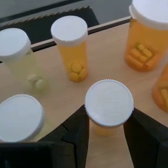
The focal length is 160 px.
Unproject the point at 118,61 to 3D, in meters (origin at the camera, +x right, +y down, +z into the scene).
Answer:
(0.038, -0.025, 0.171)

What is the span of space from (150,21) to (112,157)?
0.108 meters

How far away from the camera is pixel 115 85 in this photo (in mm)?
87

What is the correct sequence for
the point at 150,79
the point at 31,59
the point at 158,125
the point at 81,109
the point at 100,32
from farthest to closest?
the point at 100,32
the point at 150,79
the point at 31,59
the point at 81,109
the point at 158,125

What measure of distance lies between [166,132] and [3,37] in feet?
0.378

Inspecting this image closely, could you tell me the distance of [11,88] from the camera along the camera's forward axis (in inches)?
6.42

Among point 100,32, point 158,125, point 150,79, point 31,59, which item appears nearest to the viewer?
point 158,125

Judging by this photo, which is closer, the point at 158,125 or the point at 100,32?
the point at 158,125

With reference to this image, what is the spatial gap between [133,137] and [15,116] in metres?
0.063

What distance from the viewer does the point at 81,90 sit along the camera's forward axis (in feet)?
0.516

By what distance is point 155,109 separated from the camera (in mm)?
142

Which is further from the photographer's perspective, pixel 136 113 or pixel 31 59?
pixel 31 59

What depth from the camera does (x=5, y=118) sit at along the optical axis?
81mm

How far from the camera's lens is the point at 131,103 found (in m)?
0.082

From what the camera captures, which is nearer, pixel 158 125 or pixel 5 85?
pixel 158 125

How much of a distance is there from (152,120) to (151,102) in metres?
0.075

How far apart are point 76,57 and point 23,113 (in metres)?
0.065

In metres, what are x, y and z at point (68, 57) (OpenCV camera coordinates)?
(-0.012, -0.021, 0.127)

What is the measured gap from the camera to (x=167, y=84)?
0.117m

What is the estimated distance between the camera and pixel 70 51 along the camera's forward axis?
0.118 meters

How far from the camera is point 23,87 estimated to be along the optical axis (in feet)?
0.534

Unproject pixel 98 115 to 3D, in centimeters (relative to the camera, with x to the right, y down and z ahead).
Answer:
(0.8, 1.7, 8.1)
